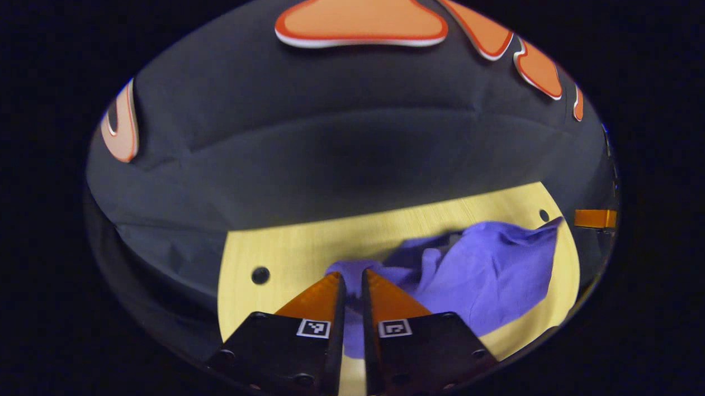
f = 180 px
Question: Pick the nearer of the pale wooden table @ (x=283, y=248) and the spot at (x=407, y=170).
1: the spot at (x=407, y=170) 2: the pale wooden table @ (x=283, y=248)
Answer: 1

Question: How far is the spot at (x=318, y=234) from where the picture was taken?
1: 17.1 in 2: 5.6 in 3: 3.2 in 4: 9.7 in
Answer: 1

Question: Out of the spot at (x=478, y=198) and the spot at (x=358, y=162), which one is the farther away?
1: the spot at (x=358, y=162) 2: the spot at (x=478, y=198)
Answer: 2

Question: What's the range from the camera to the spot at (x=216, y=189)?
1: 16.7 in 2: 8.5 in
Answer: 2

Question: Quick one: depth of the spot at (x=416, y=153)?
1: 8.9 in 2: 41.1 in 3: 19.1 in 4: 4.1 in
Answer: 1

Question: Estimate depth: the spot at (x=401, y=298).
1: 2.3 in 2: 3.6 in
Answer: 2

